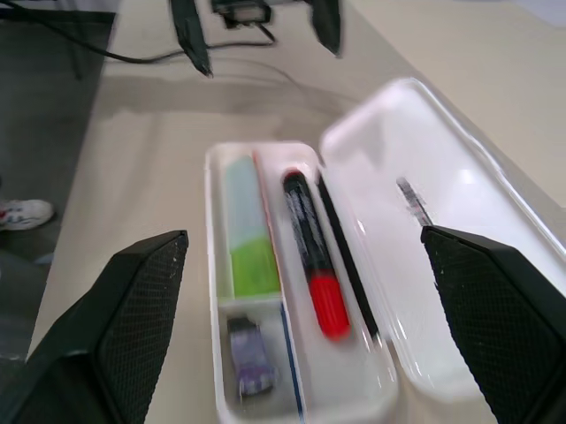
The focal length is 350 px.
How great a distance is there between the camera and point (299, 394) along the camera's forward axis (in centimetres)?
16.8

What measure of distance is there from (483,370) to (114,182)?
251 mm

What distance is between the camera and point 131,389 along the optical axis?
0.207ft

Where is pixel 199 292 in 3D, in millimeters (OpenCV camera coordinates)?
(-48, 49, 208)

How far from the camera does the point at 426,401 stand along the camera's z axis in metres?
0.180

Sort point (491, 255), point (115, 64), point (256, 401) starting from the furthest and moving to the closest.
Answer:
point (115, 64) > point (256, 401) > point (491, 255)

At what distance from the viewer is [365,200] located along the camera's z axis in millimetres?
237

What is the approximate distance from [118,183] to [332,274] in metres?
0.167

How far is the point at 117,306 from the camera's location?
0.197 ft

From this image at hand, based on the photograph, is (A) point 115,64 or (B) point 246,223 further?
(A) point 115,64

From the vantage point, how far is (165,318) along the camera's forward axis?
3.24 inches

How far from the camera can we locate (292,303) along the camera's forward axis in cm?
20.8

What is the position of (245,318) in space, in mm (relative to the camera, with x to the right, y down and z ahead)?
(-17, 55, 180)

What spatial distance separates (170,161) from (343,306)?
174 mm

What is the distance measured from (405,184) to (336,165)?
0.198 ft

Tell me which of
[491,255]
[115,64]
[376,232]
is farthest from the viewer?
[115,64]

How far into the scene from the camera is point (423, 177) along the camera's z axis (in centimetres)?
21.7

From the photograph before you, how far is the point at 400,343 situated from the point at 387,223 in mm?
72

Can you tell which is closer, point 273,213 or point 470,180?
point 470,180

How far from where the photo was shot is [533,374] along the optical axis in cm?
6.0

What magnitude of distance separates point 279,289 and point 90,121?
230 mm

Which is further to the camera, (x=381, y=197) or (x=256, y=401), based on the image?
(x=381, y=197)

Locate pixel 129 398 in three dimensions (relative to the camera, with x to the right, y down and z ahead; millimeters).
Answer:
(-27, 34, 63)
